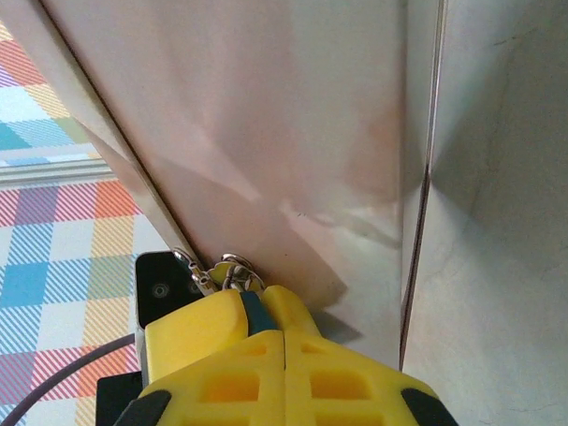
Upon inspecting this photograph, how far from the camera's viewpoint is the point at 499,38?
0.201 metres

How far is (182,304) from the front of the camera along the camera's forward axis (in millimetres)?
191

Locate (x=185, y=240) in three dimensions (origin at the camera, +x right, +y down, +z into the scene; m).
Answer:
(-0.036, 0.010, 0.135)

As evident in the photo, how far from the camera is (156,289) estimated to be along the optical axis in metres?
0.190

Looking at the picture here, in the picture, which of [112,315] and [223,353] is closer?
[223,353]

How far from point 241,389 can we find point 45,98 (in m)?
0.710

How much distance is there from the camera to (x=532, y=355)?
0.197m

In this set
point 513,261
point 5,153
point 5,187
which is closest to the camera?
point 513,261

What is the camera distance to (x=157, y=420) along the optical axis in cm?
5.6

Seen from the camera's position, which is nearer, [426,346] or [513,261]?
[513,261]

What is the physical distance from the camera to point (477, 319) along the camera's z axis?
0.248m

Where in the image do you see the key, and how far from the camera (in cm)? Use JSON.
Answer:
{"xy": [234, 265], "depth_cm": 12.9}

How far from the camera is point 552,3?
165 mm

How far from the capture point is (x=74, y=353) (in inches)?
27.09

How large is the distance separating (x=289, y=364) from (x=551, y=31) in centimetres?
18.9

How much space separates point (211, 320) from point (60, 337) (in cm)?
74.5

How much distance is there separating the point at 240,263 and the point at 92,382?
699mm

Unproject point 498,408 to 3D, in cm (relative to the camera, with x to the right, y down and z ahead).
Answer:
(13.5, 12.3, 23.2)

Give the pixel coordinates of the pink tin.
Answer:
(264, 124)
